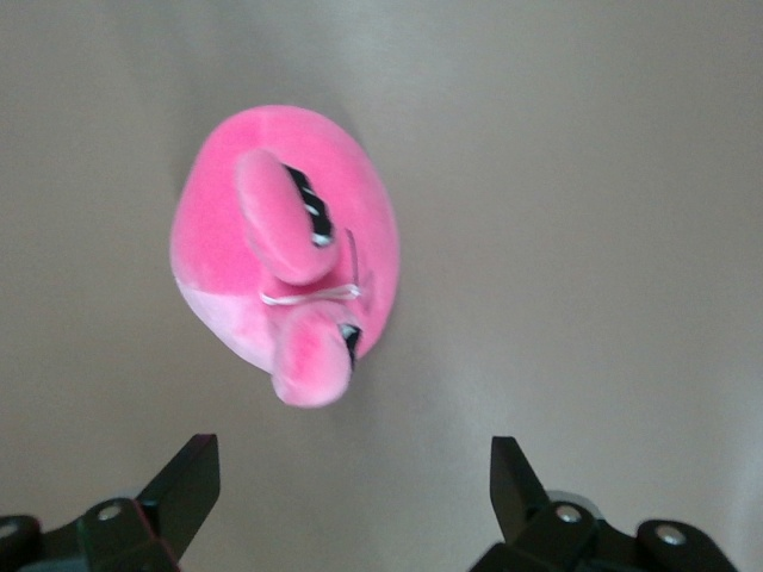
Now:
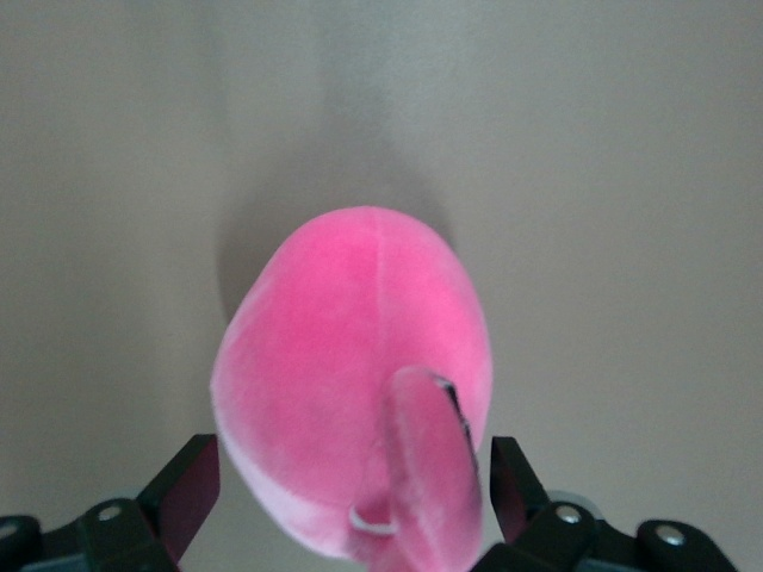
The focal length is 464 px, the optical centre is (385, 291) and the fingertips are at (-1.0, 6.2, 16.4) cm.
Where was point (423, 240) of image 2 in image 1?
[301, 112]
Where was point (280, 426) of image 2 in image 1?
[202, 250]
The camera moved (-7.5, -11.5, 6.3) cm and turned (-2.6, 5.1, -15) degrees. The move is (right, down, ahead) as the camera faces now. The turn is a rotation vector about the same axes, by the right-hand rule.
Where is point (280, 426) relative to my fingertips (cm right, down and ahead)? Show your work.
Same point in image 1: (202, 250)
Lens distortion: small
With the camera's turn undone = (202, 250) rotated by (2.6, -5.1, 15) degrees = (172, 173)
Disparity in y = 173 − 426 = -253 px
Pixels from centre = 173 − 291 = -118 px
Depth = (focal length × move down − pixels from centre × move ahead) / disparity = (464 × (-11.5) − (-118) × 6.3) / (-253) = (-5336 − (-743.4)) / (-253) = -4592.6 / (-253) = 18.2 cm
Right of the camera = (x − centre x) × depth / focal length = (280 − 385) × 18.2 / 464 = -4.1 cm
Down from the camera = (y − centre y) × depth / focal length = (426 − 291) × 18.2 / 464 = 5.3 cm
From the fingertips = (right, down, depth) − fingertips = (-4.1, 5.3, 18.2) − (-1.0, 6.2, 16.4) = (-3.1, -0.9, 1.8) cm
Between the fingers? no
